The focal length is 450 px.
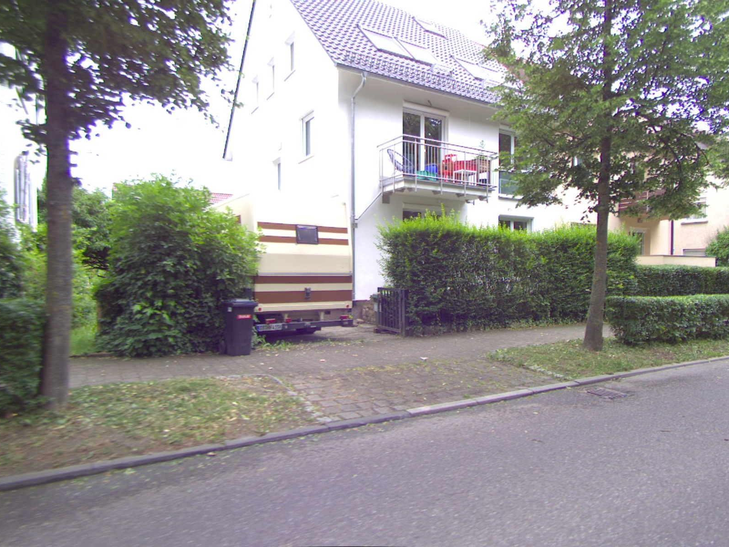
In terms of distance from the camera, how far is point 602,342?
323 inches

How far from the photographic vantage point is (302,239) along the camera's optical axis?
919cm

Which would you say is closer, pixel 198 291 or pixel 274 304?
pixel 198 291

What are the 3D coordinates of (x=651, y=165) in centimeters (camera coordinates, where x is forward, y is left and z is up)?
(820, -515, 187)

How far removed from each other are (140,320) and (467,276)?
23.4ft

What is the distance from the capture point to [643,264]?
15159 mm

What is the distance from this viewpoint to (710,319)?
402 inches

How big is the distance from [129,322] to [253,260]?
232 cm

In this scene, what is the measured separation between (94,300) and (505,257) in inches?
365

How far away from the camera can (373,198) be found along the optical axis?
42.4 feet

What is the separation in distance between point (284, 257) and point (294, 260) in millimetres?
222

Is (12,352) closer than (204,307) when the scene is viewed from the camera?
Yes

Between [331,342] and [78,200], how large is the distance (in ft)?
36.8

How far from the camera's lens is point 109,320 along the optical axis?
304 inches

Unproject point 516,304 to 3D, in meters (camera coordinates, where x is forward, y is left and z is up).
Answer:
(12.31, -4.14, -0.81)

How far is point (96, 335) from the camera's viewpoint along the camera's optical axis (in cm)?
734

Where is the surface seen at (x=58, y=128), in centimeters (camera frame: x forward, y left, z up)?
(397, 275, 125)

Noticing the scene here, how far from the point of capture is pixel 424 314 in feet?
35.3

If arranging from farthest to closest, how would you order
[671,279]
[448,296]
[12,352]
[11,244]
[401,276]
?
1. [671,279]
2. [448,296]
3. [401,276]
4. [11,244]
5. [12,352]

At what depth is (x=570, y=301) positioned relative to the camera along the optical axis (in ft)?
42.7

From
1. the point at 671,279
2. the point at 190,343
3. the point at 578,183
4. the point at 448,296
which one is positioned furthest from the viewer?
the point at 671,279

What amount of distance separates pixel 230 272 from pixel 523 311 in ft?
26.9

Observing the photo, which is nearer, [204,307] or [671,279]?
[204,307]
